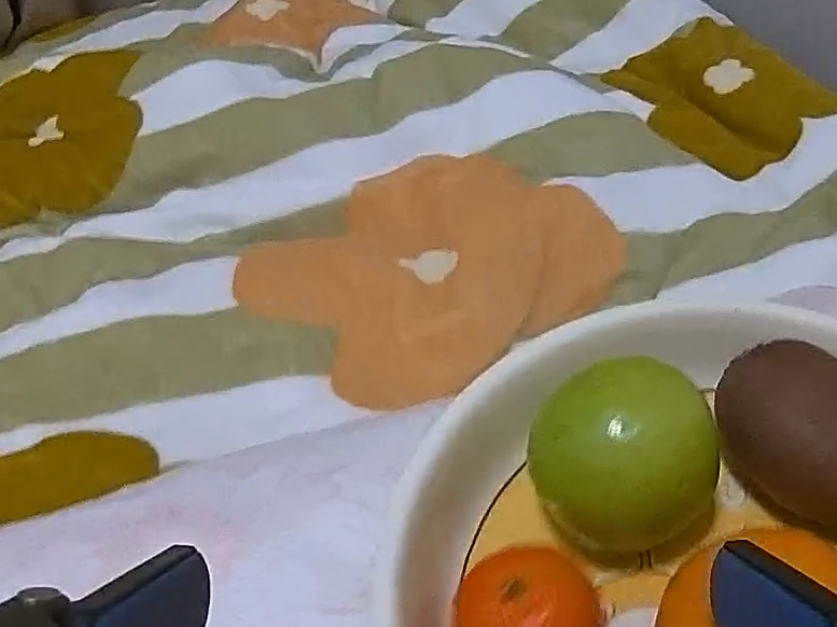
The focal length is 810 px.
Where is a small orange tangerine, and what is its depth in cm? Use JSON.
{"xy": [528, 622], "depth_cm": 18.9}
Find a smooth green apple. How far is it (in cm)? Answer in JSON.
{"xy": [622, 453], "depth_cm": 20.4}
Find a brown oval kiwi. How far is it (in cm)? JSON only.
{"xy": [801, 430], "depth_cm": 21.6}
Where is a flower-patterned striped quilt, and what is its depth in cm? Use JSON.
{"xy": [257, 182], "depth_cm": 66.2}
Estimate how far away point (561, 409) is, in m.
0.212
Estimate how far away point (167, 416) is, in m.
0.514
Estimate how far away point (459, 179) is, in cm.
64.9
